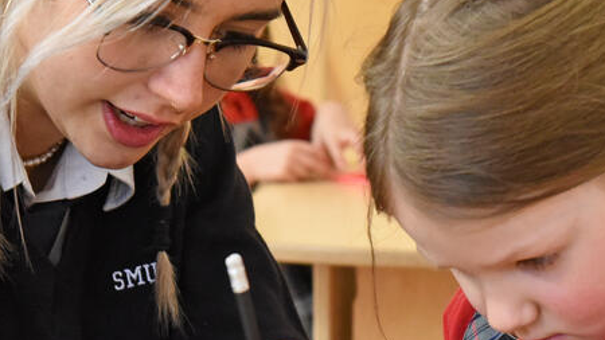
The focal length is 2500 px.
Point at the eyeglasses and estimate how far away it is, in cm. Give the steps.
Pixel: (175, 42)
Edges: (86, 2), (297, 69)
Apparent span = √((297 − 86)² + (69 − 2)²) = 221 px
Physical span ≈ 14.5 cm
Distance from the camera = focal length × physical span ÷ apparent span = 2500 × 14.5 ÷ 221 = 164.0 cm
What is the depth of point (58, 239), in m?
1.723
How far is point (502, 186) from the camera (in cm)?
151.7
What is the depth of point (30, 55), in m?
1.618
